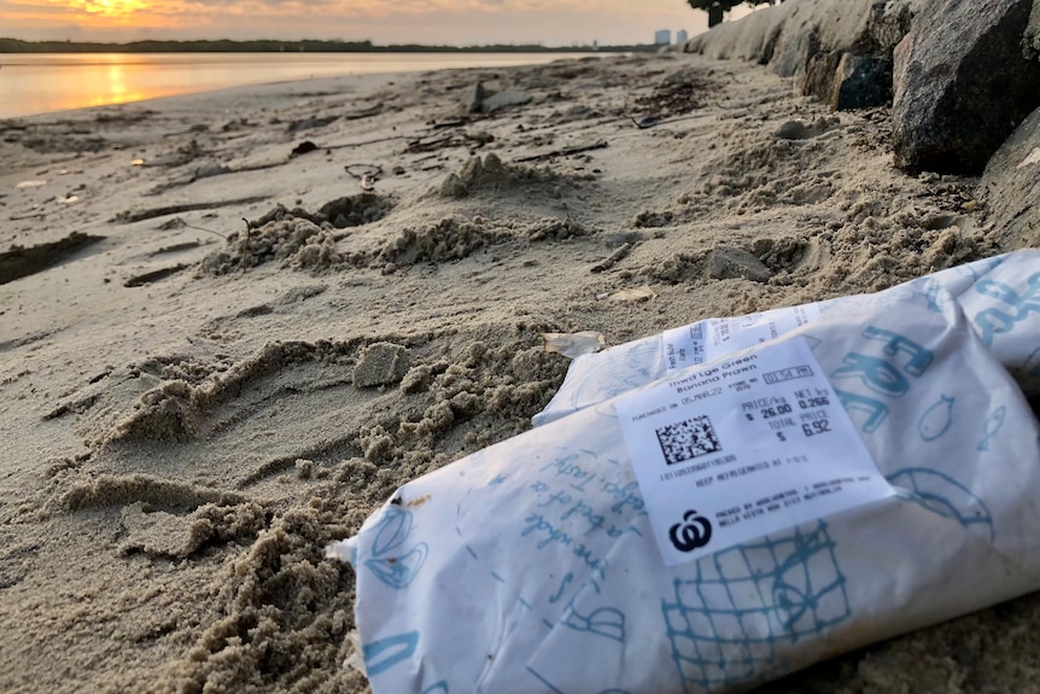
Okay, and how long is the qr code on label?

1.6 cm.

What's the distance between the white receipt paper at (745,450) and the qr code on label at (688,439)?

1.6 cm.

How wide is the white receipt paper at (745,450) from the gripper's point of view?
1. 4.1 cm
2. 6.0 cm

2.

